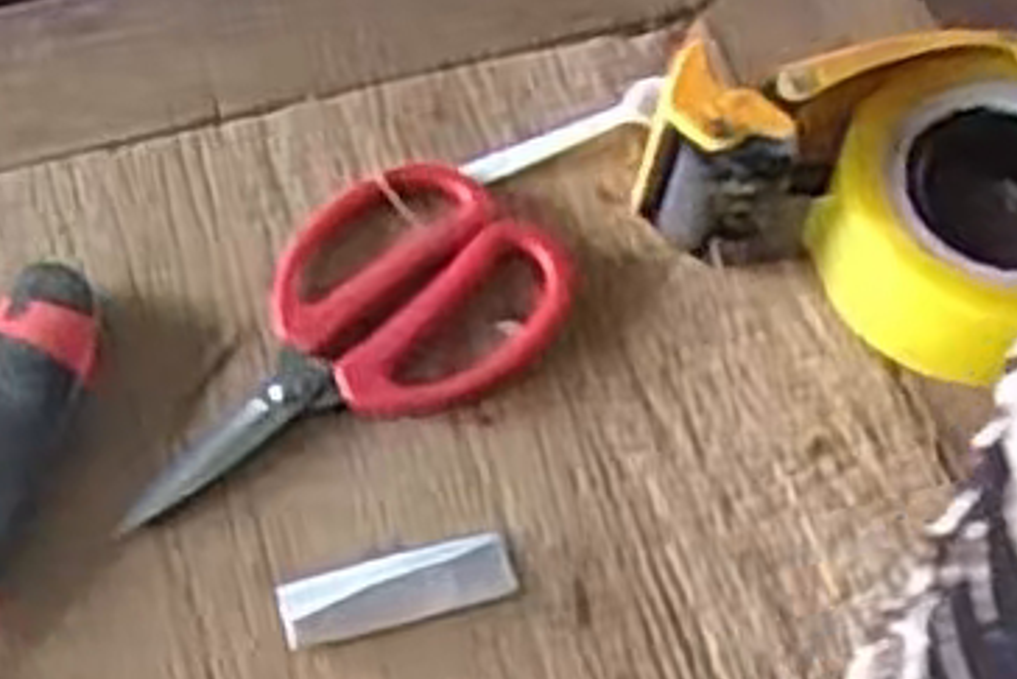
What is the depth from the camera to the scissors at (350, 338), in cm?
62.4
